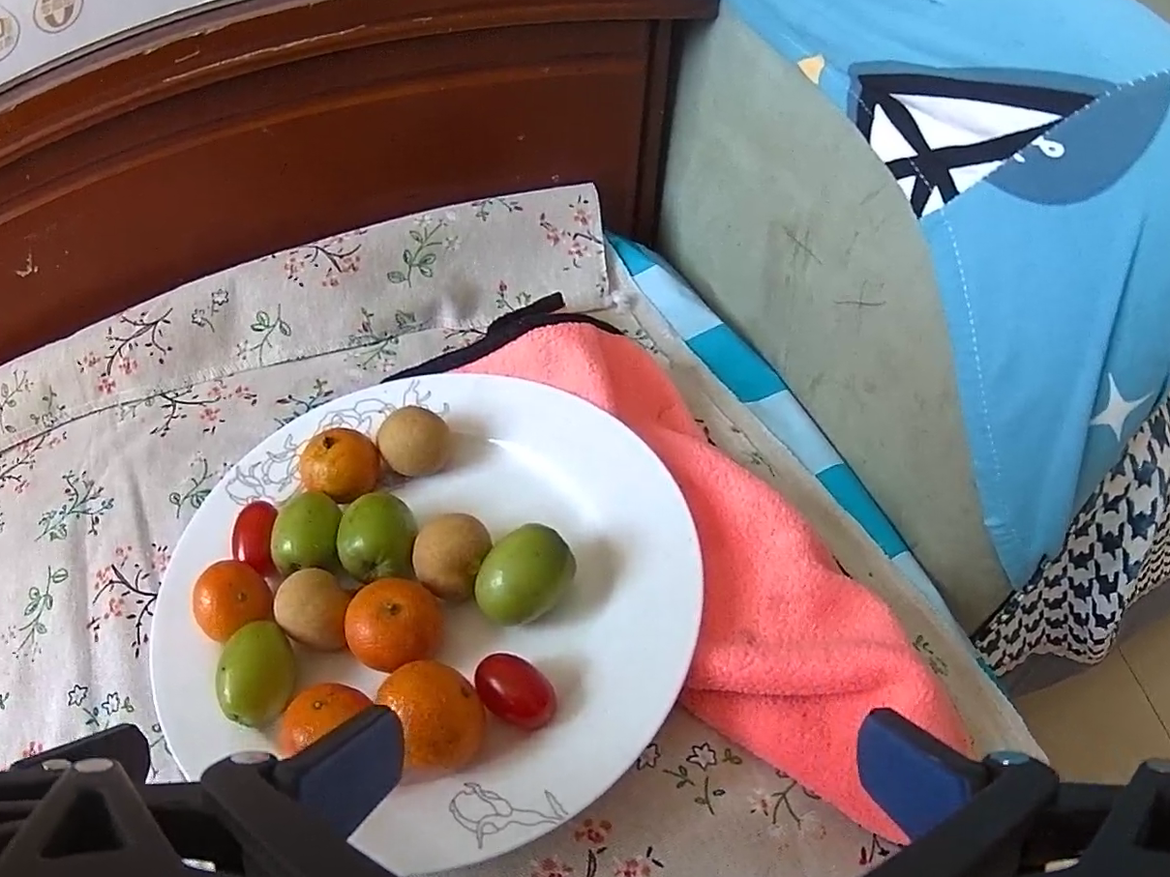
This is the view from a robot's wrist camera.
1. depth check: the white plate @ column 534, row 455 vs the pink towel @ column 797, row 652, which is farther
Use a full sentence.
Between the white plate @ column 534, row 455 and the pink towel @ column 797, row 652, the greater distance from the camera belongs to the white plate.
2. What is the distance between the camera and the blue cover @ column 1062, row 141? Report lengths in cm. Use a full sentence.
Measured from the camera, the blue cover @ column 1062, row 141 is 16.7 cm away.
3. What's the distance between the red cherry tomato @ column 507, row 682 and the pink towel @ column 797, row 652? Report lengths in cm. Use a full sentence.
The direct distance between the red cherry tomato @ column 507, row 682 and the pink towel @ column 797, row 652 works out to 9.0 cm.
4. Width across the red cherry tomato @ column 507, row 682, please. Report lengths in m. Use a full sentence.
The width across the red cherry tomato @ column 507, row 682 works out to 0.019 m.
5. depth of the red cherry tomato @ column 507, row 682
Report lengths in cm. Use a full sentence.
The range from the camera to the red cherry tomato @ column 507, row 682 is 20.9 cm.
